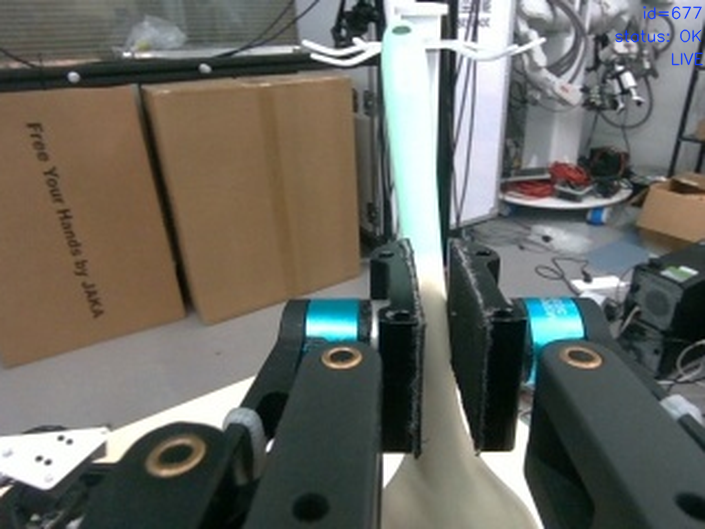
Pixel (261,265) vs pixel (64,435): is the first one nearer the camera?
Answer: No
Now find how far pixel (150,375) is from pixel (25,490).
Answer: 1.37 m
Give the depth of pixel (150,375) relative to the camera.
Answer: 1.64 m
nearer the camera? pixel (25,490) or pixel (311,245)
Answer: Pixel (25,490)
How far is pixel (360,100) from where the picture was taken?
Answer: 2.03 m
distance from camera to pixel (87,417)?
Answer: 1.48 m
